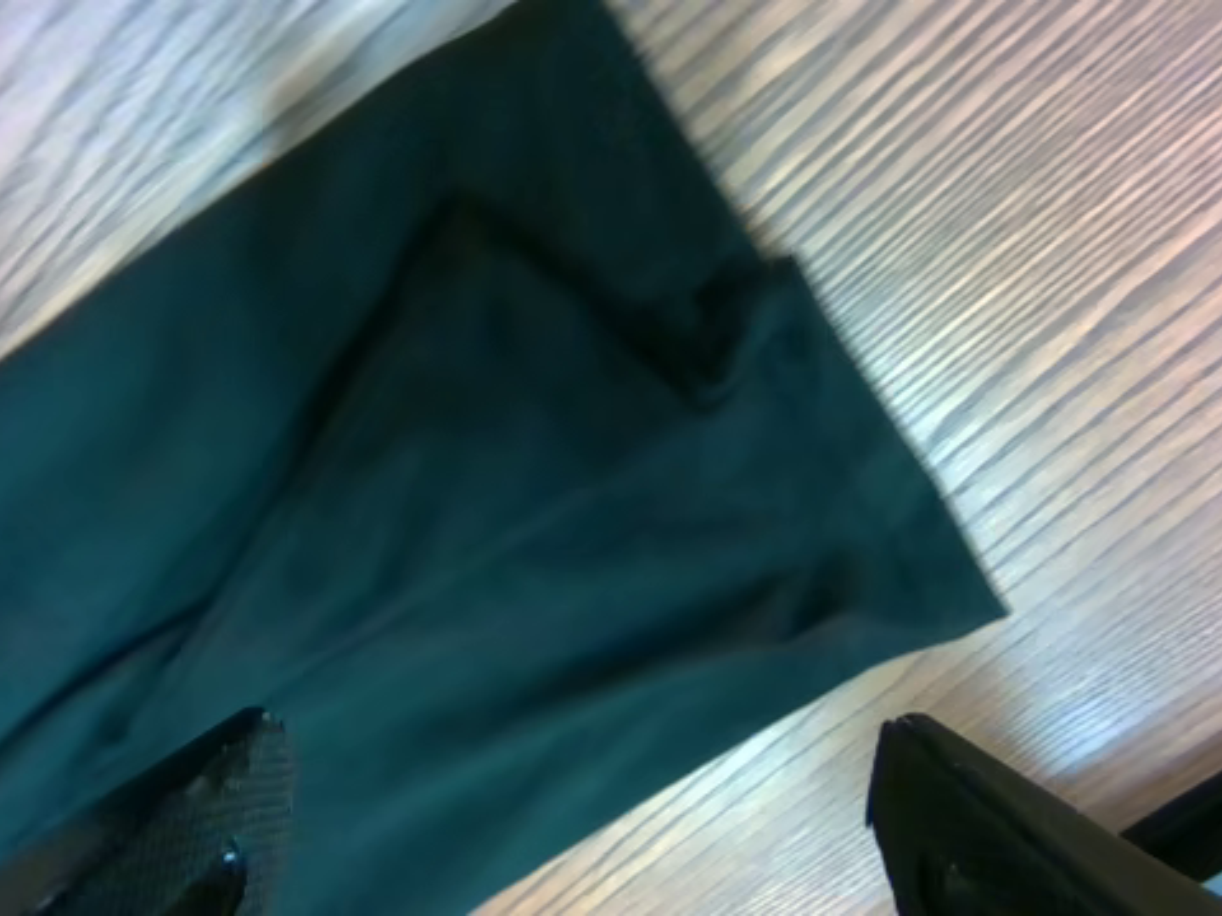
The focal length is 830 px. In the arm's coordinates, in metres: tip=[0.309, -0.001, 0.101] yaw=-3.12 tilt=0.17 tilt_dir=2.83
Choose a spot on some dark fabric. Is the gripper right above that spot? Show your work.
Dark fabric: pixel (439, 474)
Spot straight below the gripper: (508, 394)
Gap right in the image ≈ -0.017 m
Gap up in the image ≈ -0.020 m
Image right, in the arm's axes = (cos(yaw), sin(yaw)) = (cos(-3.12), sin(-3.12)) = (-1.000, -0.022)
Image up, in the arm's axes = (-sin(yaw), cos(yaw)) = (0.022, -1.000)
Move = gap right × image right + gap up × image up = -0.017 × (-1.000, -0.022) + (-0.020) × (0.022, -1.000) = (0.017, 0.020) m
Goal = tip + move = (0.309, -0.001) + (0.017, 0.020) = (0.326, 0.019) m
Length of the move = √(0.017² + 0.020²) = 0.026 m
Lined up (within 0.02 m)? 0.026 ≥ 0.02, so no
